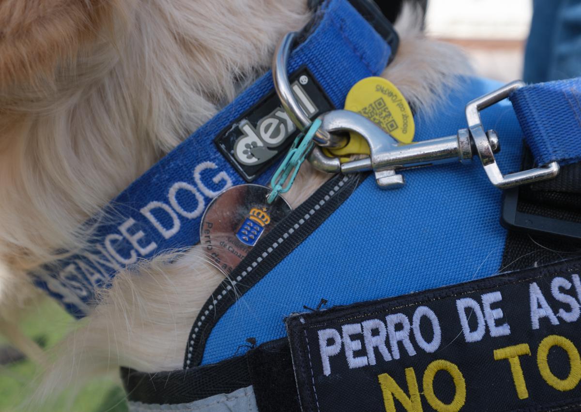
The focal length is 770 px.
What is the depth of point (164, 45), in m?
0.27
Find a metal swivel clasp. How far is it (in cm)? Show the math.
Location: (396, 150)
Edges: (316, 148), (497, 150)
Size in pixels = sqrt((497 - 316)^2 + (150 - 148)^2) = 181 px
Real size ≈ 6.1 cm
Depth = focal length * real size / size in pixels = 770 * 6.1 / 181 = 26.0 cm
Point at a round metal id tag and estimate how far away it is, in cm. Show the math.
Location: (239, 222)
Edges: (208, 252), (270, 191)
Size in pixels = sqrt((270 - 208)^2 + (252 - 191)^2) = 87 px
Real size ≈ 3.0 cm
Depth = focal length * real size / size in pixels = 770 * 3.0 / 87 = 26.6 cm
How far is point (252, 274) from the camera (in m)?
0.26
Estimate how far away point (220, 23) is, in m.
0.27
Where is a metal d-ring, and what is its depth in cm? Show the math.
Location: (290, 96)
Edges: (276, 46), (322, 153)
Size in pixels = sqrt((322 - 276)^2 + (153 - 46)^2) = 116 px
Real size ≈ 3.9 cm
Depth = focal length * real size / size in pixels = 770 * 3.9 / 116 = 25.9 cm
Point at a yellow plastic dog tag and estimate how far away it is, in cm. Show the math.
Location: (377, 112)
Edges: (343, 159), (395, 87)
Size in pixels = sqrt((395 - 343)^2 + (159 - 87)^2) = 89 px
Real size ≈ 3.1 cm
Depth = focal length * real size / size in pixels = 770 * 3.1 / 89 = 26.8 cm
